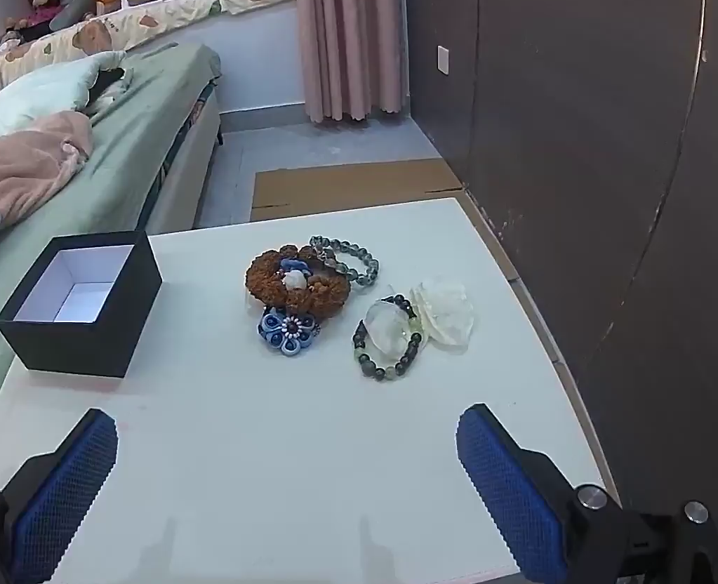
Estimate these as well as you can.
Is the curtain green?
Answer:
No, the curtain is pink.
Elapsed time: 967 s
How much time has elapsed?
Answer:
The elapsed time is 967 s.
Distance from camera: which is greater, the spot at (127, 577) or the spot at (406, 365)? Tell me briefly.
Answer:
The spot at (406, 365) is deeper.
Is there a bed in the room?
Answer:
Yes, on the left.
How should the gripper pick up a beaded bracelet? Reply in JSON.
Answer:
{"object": "beaded bracelet", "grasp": "pinch a section of beads from above", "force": "gentle", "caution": "lift slowly and avoid snagging nearby items"}
